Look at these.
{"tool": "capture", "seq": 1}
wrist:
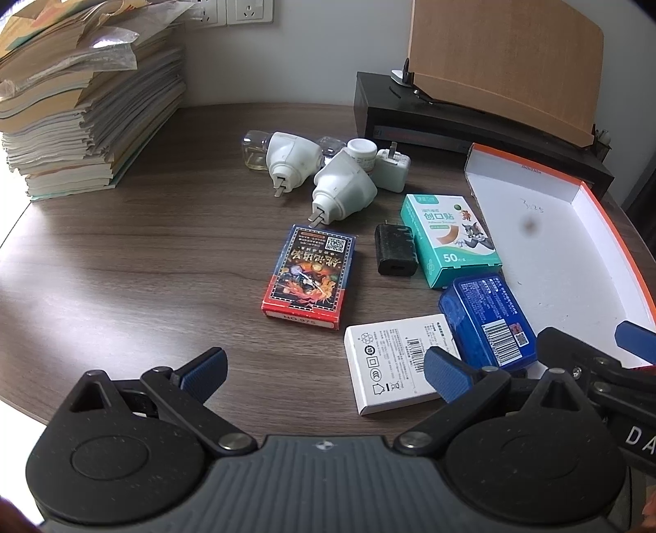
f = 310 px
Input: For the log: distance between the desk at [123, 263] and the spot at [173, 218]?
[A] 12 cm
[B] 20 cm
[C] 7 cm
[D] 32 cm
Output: C
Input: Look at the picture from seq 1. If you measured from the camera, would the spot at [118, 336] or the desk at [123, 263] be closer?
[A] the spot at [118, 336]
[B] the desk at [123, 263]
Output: A
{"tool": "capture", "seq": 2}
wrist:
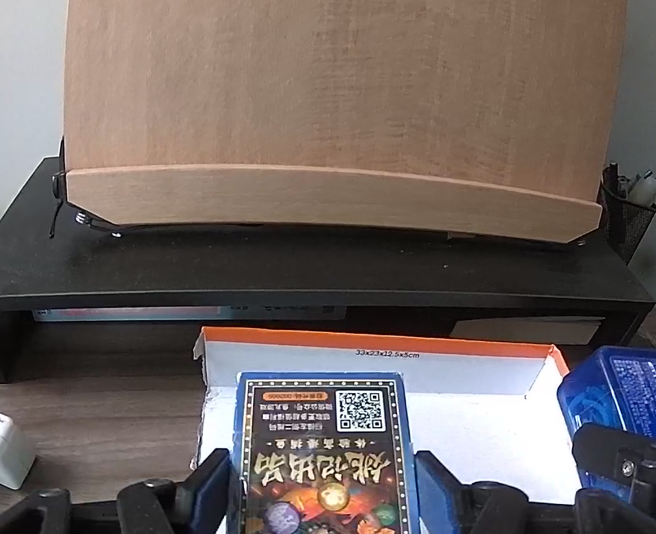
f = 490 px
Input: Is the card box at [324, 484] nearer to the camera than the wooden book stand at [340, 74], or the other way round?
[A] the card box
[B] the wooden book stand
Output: A
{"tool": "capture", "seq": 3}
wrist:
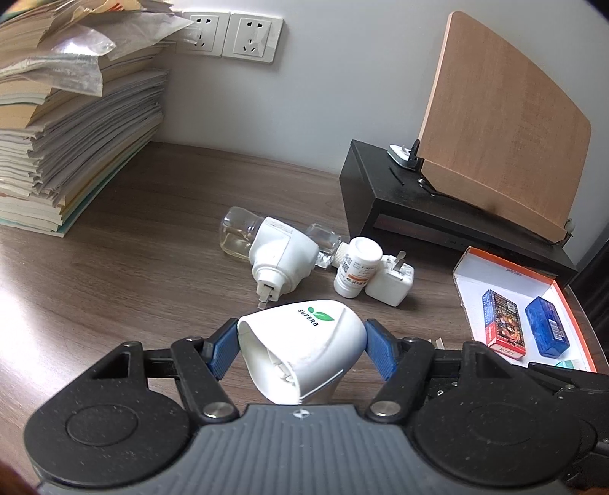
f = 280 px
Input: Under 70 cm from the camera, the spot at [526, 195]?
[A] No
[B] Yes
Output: B
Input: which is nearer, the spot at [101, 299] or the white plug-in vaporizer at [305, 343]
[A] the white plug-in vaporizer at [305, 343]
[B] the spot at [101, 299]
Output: A
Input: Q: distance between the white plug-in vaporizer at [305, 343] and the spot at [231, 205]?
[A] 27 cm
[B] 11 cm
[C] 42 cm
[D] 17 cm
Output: A
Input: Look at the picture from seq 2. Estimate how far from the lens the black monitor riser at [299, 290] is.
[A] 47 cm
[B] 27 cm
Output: B
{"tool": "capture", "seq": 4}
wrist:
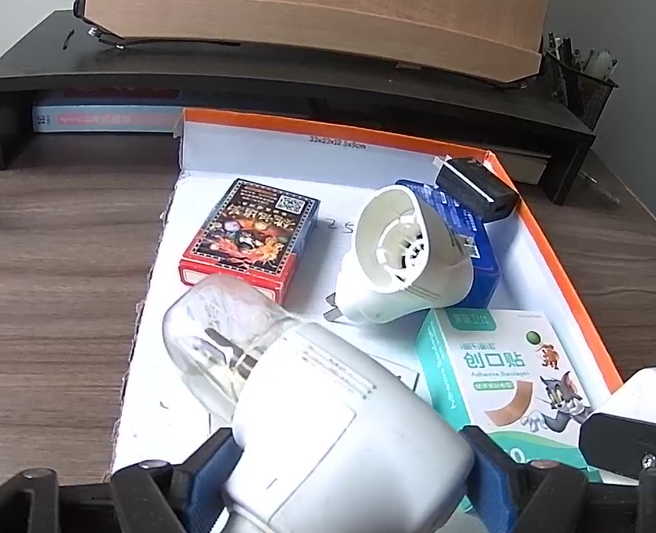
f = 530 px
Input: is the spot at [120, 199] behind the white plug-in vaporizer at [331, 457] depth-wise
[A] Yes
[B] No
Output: A
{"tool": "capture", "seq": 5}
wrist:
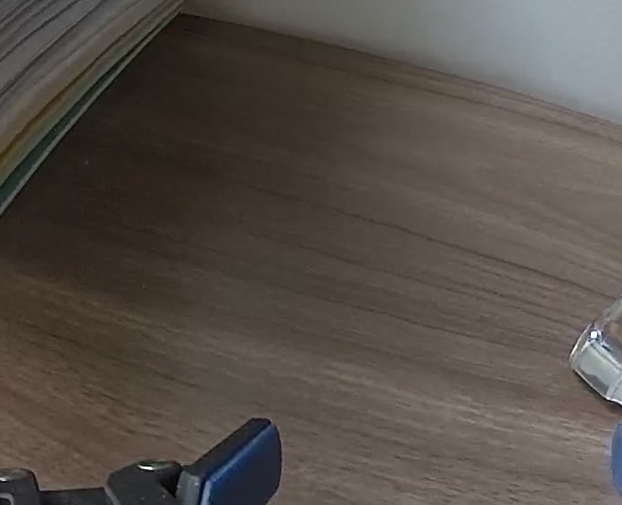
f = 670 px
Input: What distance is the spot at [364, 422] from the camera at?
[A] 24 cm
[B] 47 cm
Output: A
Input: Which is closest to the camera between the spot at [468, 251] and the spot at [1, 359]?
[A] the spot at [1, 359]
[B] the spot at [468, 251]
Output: A
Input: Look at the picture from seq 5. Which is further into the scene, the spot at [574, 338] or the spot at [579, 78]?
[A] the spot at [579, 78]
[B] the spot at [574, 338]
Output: A
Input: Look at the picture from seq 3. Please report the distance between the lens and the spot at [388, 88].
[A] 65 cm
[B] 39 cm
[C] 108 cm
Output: B
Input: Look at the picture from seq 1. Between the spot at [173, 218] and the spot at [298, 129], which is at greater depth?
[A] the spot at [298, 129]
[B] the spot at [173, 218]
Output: A
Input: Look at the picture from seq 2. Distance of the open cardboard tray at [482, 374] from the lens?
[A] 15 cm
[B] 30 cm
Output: B
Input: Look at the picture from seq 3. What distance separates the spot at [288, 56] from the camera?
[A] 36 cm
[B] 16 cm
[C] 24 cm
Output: A
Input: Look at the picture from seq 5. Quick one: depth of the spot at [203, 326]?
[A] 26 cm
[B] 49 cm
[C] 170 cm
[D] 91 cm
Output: A
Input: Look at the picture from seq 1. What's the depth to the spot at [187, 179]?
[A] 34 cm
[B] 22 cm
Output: A
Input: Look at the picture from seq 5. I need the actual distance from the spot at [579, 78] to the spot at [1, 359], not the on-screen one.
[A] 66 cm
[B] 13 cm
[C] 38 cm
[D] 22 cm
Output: C
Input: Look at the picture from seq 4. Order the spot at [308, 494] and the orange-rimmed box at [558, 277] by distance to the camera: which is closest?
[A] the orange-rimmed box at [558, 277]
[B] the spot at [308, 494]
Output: B
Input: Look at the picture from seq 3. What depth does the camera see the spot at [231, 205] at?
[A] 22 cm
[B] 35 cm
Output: B
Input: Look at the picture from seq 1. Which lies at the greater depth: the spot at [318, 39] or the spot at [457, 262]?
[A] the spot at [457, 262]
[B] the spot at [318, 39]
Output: B
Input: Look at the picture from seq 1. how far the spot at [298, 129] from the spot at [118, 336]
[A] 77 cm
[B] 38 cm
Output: B
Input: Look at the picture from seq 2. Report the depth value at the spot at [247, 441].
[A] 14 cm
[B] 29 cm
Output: A
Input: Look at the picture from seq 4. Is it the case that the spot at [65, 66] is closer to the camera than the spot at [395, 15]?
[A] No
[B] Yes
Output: B
